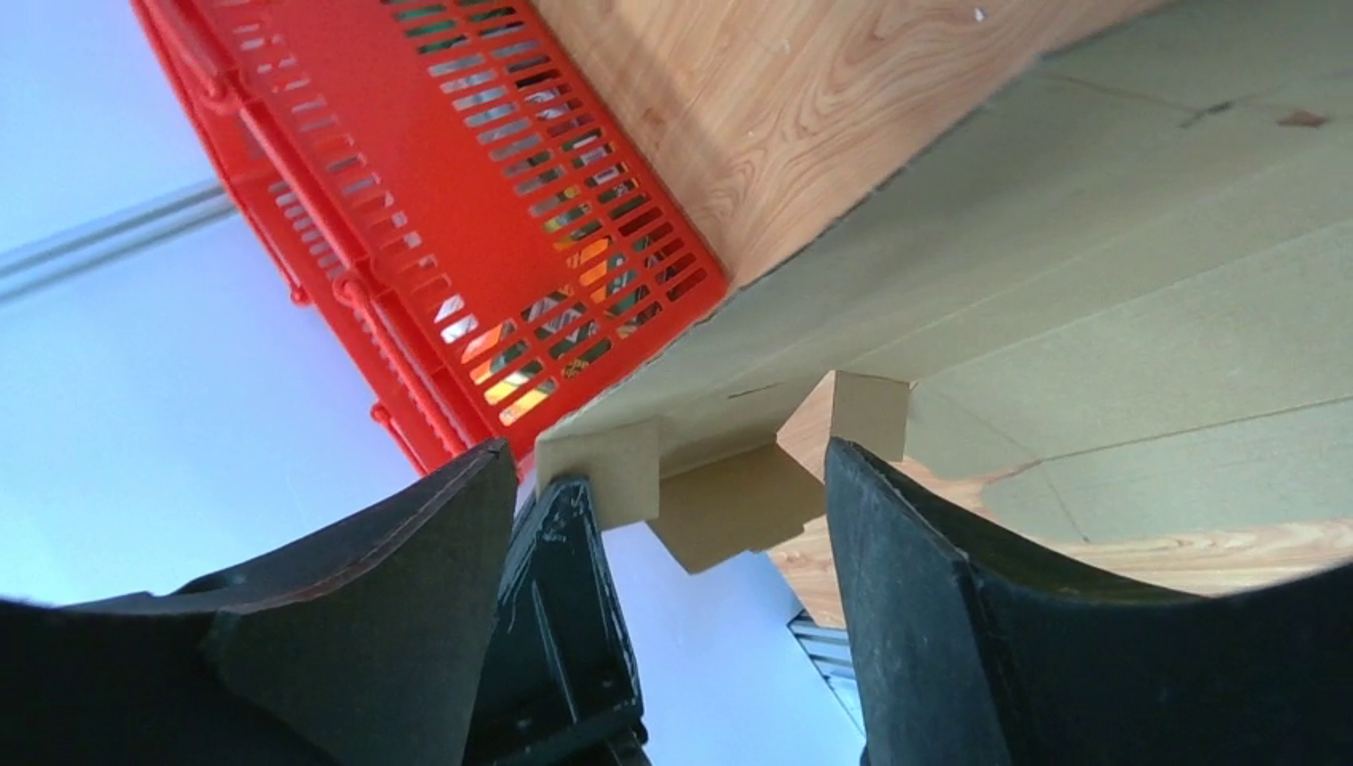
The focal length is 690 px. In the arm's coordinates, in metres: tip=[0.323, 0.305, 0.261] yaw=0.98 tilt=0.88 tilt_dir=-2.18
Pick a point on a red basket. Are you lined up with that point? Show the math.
Red basket: pixel (466, 219)
Going straight down, the gripper lands at: (1171, 99)
Error right in the picture ≈ -0.301 m
Error up in the picture ≈ -0.143 m
Picture right, in the arm's axes = (cos(yaw), sin(yaw)) = (cos(0.98), sin(0.98)) = (0.557, 0.830)
Picture up, in the arm's axes = (-sin(yaw), cos(yaw)) = (-0.830, 0.557)
Move = error right · picture right + error up · picture up = -0.301 · (0.557, 0.830) + (-0.143) · (-0.830, 0.557) = (-0.049, -0.329) m
Target = tip + move = (0.323, 0.305) + (-0.049, -0.329) = (0.274, -0.024) m
Distance to move = √((-0.049)² + (-0.329)²) = 0.333 m
Lined up (within 0.02 m)? 0.333 ≥ 0.02, so no
